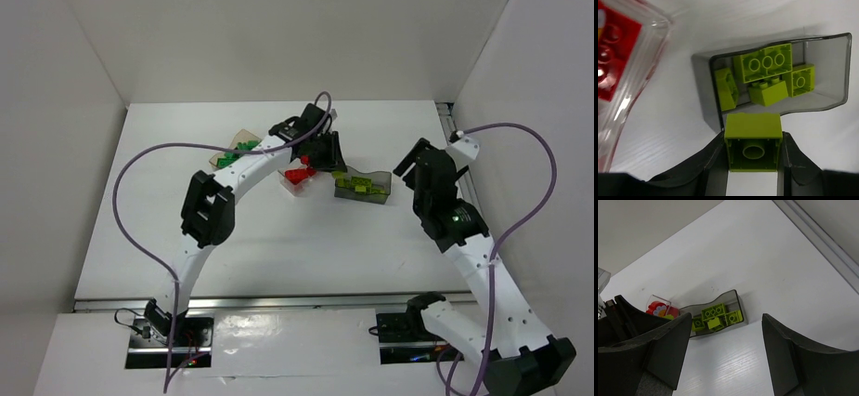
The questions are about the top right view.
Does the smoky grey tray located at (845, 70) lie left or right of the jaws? Right.
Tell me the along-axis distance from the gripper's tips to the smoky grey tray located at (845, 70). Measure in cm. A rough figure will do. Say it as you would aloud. Eleven centimetres.
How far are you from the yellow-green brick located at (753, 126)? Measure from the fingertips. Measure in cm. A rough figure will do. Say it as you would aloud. Two centimetres.
